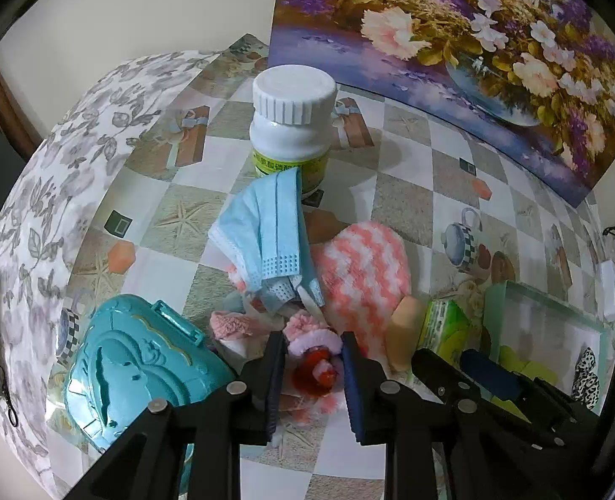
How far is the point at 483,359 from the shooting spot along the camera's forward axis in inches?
5.48

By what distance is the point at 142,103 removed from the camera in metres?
0.27

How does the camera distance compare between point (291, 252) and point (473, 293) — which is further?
point (473, 293)

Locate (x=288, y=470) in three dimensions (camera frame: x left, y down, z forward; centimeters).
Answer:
(1.4, 15.7, 13.6)

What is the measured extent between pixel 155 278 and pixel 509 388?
269 mm

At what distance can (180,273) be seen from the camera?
187 millimetres

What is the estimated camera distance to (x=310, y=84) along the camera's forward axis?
13.3 cm

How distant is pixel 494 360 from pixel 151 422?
0.22 m

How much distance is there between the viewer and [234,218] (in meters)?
0.17

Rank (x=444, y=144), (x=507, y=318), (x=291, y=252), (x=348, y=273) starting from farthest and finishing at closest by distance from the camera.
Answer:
(x=444, y=144), (x=507, y=318), (x=348, y=273), (x=291, y=252)

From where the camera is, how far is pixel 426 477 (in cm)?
3.7

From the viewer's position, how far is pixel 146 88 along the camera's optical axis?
0.29 meters

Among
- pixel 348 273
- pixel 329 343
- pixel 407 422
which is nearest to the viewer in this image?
pixel 407 422

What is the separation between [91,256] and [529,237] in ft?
1.56

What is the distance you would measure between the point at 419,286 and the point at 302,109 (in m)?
0.16

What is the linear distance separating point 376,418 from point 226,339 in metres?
0.07

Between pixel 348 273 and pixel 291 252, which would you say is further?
pixel 348 273

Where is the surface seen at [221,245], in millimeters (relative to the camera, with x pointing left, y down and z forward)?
(60, -4, 175)

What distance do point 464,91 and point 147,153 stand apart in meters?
0.39

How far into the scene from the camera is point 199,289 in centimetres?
18.4

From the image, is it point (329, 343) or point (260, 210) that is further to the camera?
point (260, 210)

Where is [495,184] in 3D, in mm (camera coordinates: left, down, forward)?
(-239, -90, 260)

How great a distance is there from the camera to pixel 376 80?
287 mm
